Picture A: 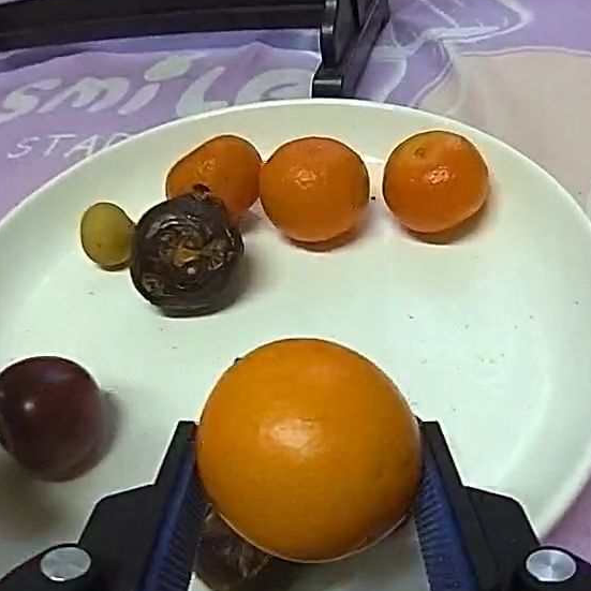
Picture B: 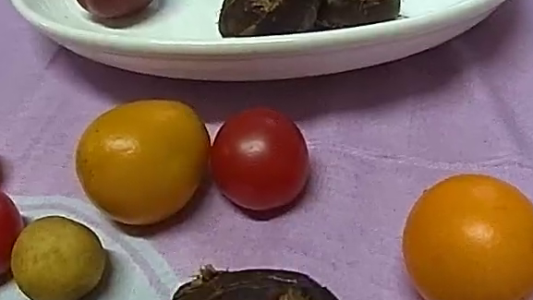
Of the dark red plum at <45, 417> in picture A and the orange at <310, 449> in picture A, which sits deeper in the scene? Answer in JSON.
{"result": "dark red plum"}

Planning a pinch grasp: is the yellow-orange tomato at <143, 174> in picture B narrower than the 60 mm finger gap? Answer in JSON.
{"result": true}

